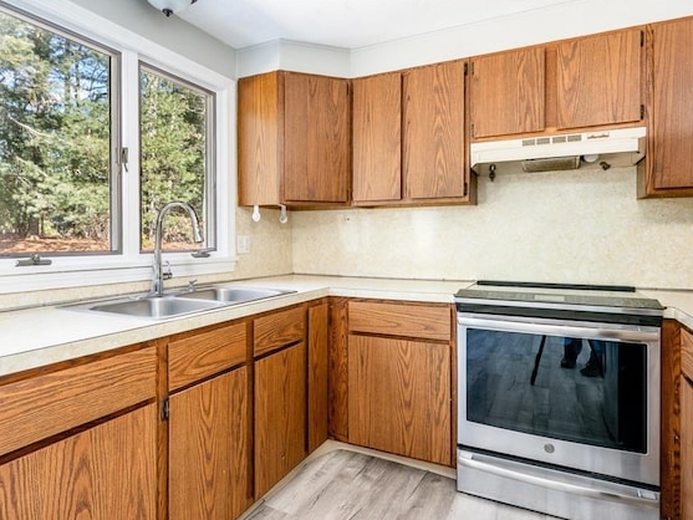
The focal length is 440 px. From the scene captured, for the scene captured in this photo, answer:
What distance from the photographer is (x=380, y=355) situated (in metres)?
2.23

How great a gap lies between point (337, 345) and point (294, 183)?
96 cm

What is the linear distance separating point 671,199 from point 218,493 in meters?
2.47

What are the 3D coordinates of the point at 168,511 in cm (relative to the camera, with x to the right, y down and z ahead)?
(-58, 81, 140)

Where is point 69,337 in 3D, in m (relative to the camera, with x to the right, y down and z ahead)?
(-0.73, 0.21, 1.14)

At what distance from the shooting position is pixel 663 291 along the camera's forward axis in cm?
218

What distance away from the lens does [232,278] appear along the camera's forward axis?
2.58 metres

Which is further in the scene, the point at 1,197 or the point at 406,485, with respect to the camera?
the point at 406,485

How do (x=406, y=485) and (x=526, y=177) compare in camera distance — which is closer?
(x=406, y=485)

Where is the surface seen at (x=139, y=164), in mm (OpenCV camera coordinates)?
(-978, -450, 2044)

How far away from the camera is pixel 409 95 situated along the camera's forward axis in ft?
8.19

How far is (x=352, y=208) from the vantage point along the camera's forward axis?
2904mm

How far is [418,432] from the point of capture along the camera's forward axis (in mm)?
2166

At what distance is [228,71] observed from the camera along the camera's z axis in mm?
2574

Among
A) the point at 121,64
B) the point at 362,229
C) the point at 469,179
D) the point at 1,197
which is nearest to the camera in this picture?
the point at 1,197

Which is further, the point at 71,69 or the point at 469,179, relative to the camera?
the point at 469,179

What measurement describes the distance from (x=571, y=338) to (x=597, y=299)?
0.66 feet

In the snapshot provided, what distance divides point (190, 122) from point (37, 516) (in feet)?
6.47

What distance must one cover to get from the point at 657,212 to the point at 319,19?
2.01 metres

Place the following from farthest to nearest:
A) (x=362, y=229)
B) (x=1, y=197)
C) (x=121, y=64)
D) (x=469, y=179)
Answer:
(x=362, y=229), (x=469, y=179), (x=121, y=64), (x=1, y=197)

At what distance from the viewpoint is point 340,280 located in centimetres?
270

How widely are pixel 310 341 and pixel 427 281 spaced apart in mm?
863

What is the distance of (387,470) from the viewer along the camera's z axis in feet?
7.34
